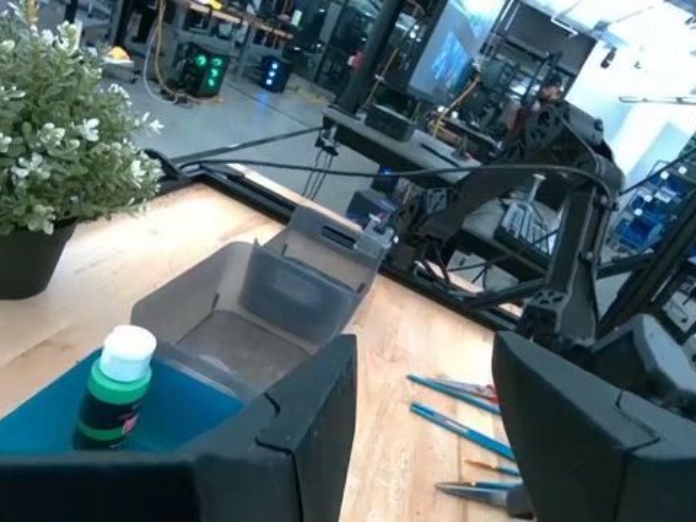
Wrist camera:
**what depth is the teal white-capped bottle seen at <119, 379> at
Give it in millimetres. Format: JSON**
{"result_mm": 272}

**Give the sideways, vertical and forward/back distances from the fingertips to the teal tray seen at <187, 406>. Give it in millimetres. Format: JSON Use signs: + is right and up and forward.**
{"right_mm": -144, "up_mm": -148, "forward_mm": 176}

**Move the end effector until it points at the teal white-capped bottle seen at <119, 379> — how far in each direction, sideways and vertical? Give it in millimetres. Format: JSON Count right and up as positive.**
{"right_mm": -162, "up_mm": -100}

